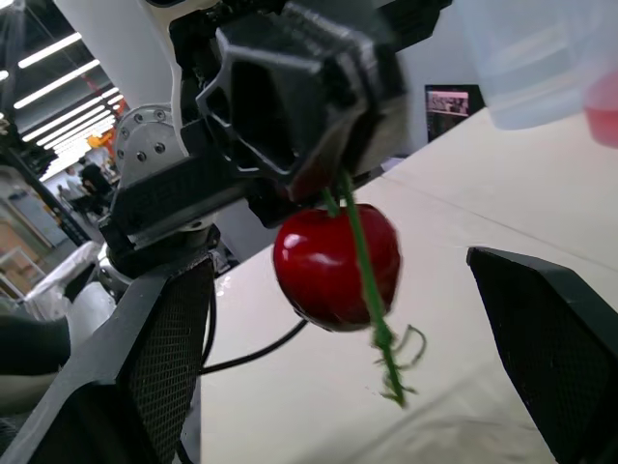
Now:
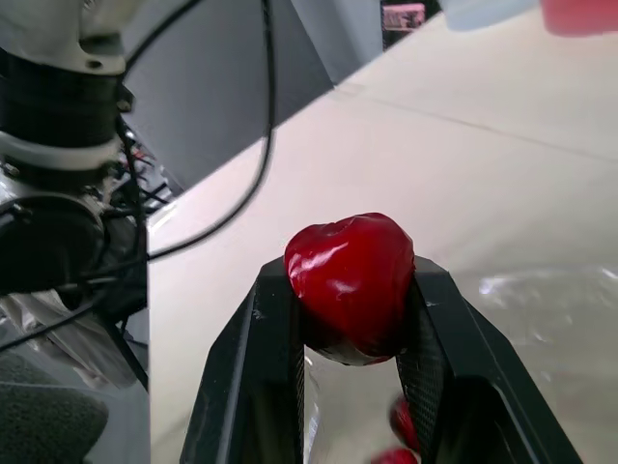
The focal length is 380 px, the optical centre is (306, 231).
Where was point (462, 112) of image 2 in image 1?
[506, 215]
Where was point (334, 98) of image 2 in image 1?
[382, 185]
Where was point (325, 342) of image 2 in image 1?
on the gripper
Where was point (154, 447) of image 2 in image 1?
out of view
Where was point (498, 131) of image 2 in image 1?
[543, 241]
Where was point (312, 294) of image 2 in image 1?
on the gripper
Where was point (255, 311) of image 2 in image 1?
on the gripper
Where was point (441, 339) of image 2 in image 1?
on the gripper
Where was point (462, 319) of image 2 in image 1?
on the gripper
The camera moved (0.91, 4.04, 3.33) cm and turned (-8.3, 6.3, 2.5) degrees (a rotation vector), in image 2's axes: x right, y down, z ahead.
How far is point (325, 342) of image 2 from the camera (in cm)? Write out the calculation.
In image 1: it moves with the camera, so can't triangulate
Depth by eye ≈ 7.4 cm
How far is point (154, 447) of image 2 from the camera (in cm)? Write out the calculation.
In image 1: out of view, so can't triangulate
Depth by eye ≈ 29.1 cm
